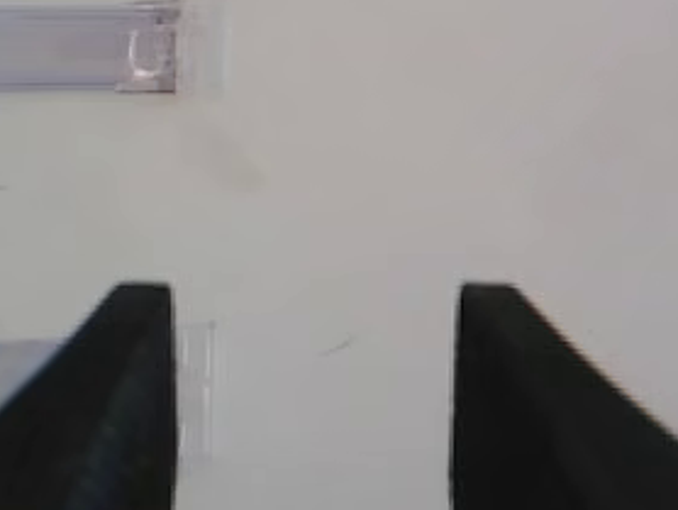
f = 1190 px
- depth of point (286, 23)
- About 14.8 inches
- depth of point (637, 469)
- About 3.4 inches
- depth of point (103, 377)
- About 3.8 inches
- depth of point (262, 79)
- About 14.3 inches
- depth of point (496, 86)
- About 14.6 inches
